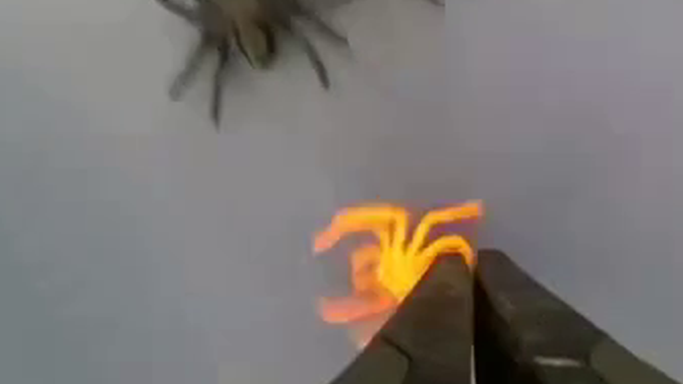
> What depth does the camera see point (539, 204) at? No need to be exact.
From the lens, point (539, 204) is about 107 millimeters away.
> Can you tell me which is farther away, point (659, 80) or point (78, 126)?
Between point (659, 80) and point (78, 126), the one lying at greater depth is point (78, 126).
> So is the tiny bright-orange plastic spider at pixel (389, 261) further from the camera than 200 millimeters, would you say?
no
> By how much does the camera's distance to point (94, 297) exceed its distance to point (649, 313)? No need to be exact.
Taking point (649, 313) as the reference, point (94, 297) is farther away by 21 millimeters.
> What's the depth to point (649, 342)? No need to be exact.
The camera sees point (649, 342) at a depth of 108 millimeters.
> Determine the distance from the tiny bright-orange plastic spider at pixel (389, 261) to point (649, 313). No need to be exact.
Going straight from the tiny bright-orange plastic spider at pixel (389, 261) to point (649, 313) covers 45 millimeters.
